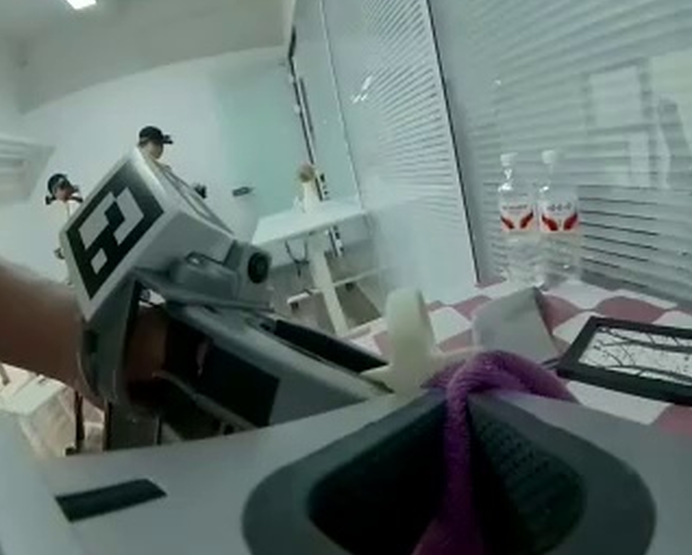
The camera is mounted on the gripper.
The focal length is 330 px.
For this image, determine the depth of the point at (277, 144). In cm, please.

327

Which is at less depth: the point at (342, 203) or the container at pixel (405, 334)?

container at pixel (405, 334)

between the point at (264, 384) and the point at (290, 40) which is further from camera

point at (290, 40)

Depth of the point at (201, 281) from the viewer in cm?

16

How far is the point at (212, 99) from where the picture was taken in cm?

306

